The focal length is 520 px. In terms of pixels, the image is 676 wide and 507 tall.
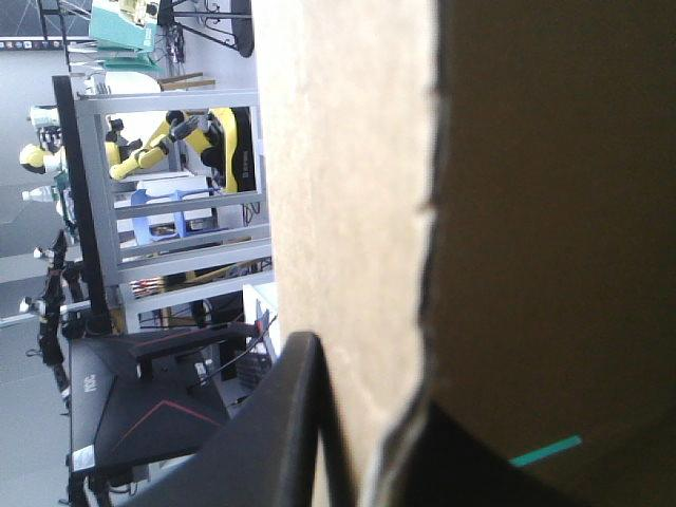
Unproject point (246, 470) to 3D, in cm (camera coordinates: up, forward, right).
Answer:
(-3.0, 6.5, -1.1)

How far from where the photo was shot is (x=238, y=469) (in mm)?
66

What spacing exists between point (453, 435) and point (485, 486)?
13mm

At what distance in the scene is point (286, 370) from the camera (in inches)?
3.71

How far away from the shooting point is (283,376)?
0.092 meters

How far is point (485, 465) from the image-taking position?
0.218 feet

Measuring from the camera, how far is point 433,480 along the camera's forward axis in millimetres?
63

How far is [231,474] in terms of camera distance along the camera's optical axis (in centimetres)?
6.4

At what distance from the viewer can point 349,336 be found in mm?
94

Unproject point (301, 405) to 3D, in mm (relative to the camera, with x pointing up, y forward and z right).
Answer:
(-28, 84, -5)

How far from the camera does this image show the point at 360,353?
0.294 ft

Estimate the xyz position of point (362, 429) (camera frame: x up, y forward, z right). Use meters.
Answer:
(-0.033, 0.084, 0.005)

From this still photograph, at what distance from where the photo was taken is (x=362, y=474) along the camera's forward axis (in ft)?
0.272
